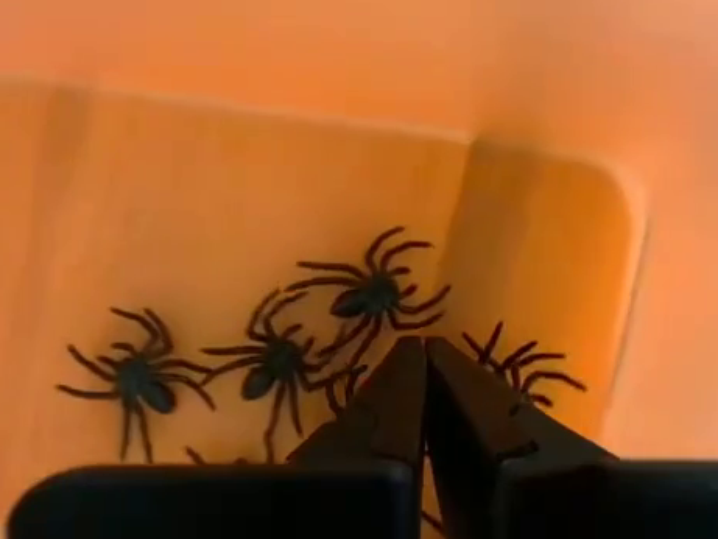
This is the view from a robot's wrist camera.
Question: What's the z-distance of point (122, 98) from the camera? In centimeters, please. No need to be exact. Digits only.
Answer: 12

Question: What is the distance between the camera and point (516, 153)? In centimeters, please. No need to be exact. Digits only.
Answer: 12

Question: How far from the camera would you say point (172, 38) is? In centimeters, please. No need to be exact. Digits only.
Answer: 12

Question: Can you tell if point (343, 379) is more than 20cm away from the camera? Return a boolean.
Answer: False

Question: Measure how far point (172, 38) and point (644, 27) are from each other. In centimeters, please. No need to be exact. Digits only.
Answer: 11

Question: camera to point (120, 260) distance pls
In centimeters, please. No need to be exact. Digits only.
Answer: 12

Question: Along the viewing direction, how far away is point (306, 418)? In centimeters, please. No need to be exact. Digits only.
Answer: 12

